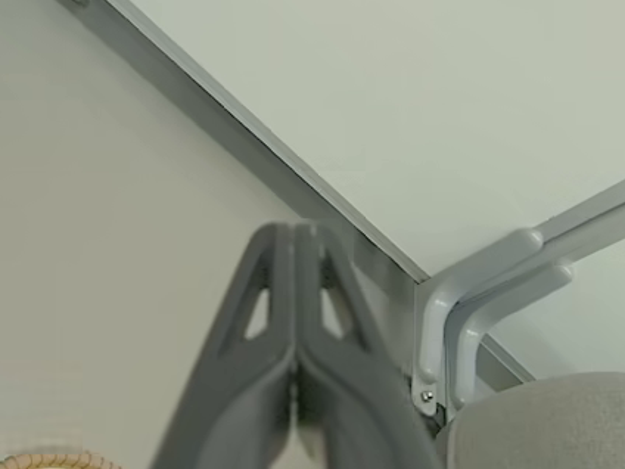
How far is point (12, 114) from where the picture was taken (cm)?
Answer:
75.5 centimetres
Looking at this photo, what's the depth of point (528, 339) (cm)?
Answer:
110.8 centimetres
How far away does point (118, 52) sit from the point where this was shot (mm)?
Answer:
934 millimetres
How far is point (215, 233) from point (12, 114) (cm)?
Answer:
27.7 centimetres
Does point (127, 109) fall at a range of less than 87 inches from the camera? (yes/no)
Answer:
Yes
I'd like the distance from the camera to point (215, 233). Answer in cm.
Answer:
90.0 centimetres
